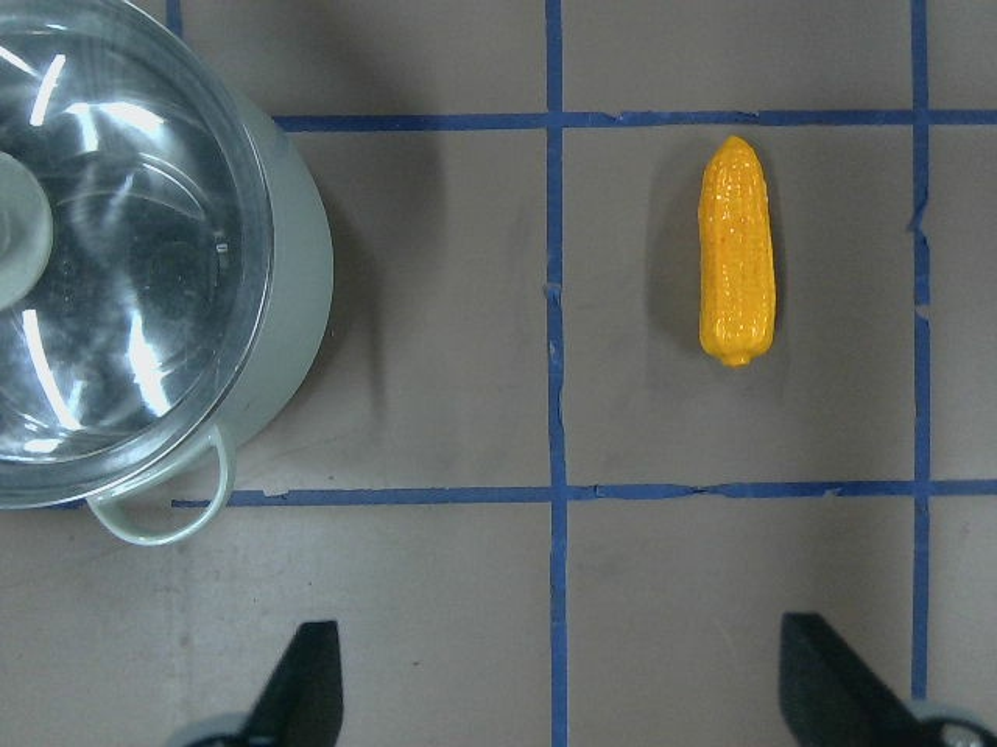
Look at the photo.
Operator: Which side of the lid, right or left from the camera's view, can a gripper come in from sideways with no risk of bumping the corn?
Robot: left
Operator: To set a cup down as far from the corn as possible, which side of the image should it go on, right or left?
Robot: left
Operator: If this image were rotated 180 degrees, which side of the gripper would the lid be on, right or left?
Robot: right
